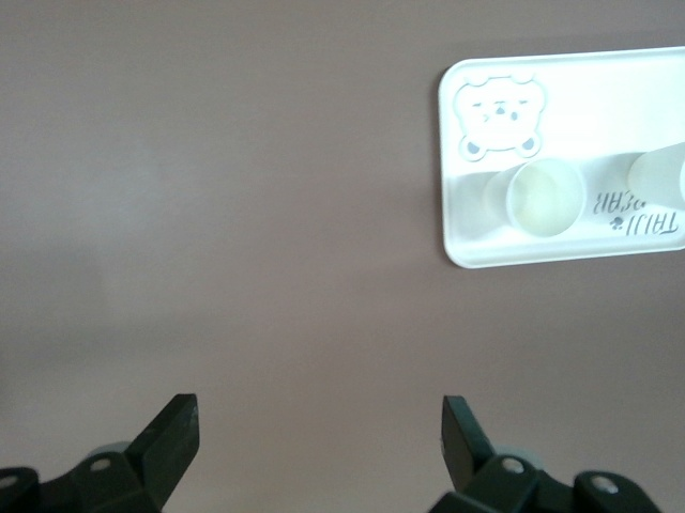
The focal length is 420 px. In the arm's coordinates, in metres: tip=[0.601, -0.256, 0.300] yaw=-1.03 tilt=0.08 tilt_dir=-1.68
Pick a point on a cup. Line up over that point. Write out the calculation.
Cup: at (657, 171)
Spot straight below the gripper: (319, 279)
Gap right in the image ≈ 0.349 m
Gap up in the image ≈ 0.110 m
Image right, in the arm's axes = (cos(yaw), sin(yaw)) = (cos(-1.03), sin(-1.03)) = (0.515, -0.857)
Image up, in the arm's axes = (-sin(yaw), cos(yaw)) = (0.857, 0.515)
Move = gap right × image right + gap up × image up = 0.349 × (0.515, -0.857) + 0.110 × (0.857, 0.515) = (0.274, -0.242) m
Target = tip + move = (0.601, -0.256) + (0.274, -0.242) = (0.875, -0.498) m
Length of the move = √(0.274² + (-0.242)²) = 0.366 m
Lined up to begin with (within 0.02 m)? 0.366 ≥ 0.02, so no
